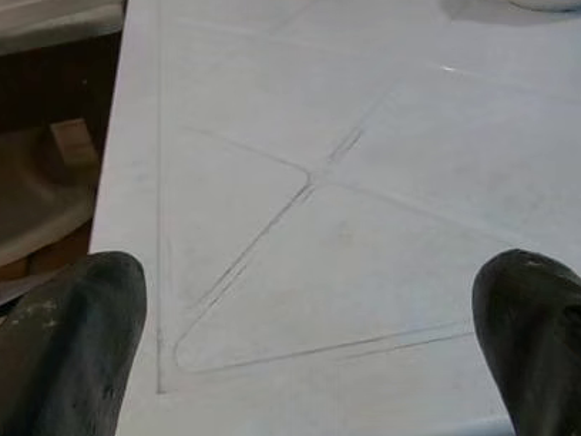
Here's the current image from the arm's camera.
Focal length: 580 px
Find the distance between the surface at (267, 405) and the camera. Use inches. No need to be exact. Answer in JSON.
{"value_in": 6}
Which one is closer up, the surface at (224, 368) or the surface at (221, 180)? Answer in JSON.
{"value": "surface at (224, 368)"}
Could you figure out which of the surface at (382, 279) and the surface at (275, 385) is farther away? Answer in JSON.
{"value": "surface at (382, 279)"}
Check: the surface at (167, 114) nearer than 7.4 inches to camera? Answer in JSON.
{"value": false}
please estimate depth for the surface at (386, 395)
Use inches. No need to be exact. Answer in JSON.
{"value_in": 6}
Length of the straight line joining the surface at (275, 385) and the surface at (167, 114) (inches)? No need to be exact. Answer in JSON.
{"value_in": 7}
